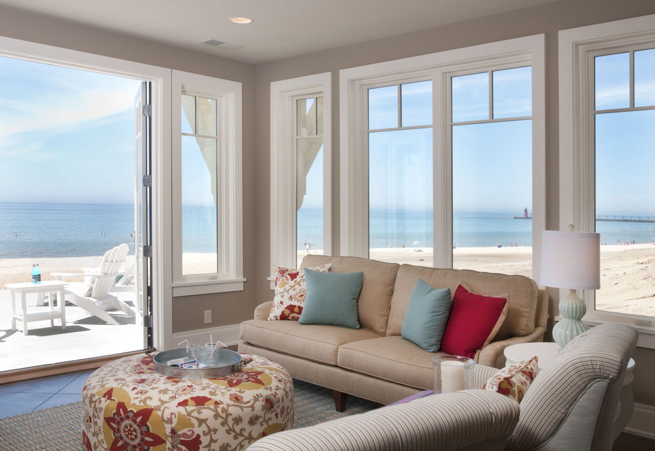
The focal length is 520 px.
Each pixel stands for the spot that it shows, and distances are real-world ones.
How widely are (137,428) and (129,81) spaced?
40.5ft

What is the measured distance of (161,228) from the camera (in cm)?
461

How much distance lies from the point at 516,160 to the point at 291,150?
7.16ft

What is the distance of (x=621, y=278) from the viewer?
3387 millimetres

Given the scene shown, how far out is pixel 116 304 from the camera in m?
7.41

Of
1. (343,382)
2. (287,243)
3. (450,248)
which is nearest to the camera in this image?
(343,382)

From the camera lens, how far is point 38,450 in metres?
2.82

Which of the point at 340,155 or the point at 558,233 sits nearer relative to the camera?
the point at 558,233

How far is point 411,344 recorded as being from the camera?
3285mm

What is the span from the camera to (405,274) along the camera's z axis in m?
3.77

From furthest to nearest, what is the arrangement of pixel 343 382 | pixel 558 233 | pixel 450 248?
pixel 450 248 → pixel 343 382 → pixel 558 233

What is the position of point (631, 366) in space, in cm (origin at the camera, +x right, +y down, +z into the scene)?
(142, 66, 243)

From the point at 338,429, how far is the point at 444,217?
3372 millimetres

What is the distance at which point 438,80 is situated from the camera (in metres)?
4.15

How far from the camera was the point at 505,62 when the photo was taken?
3852mm

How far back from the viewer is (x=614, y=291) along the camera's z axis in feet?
11.2

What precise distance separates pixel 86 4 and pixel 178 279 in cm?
234

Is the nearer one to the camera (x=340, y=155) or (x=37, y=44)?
(x=37, y=44)

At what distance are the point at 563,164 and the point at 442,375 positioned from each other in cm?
239

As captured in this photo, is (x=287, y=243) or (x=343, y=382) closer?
(x=343, y=382)

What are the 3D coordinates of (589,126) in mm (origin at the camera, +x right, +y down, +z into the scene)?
(1744, -656, 3465)

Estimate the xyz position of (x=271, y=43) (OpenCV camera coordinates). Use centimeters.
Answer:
(-49, -161, 460)

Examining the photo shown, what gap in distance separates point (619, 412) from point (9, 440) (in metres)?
3.08
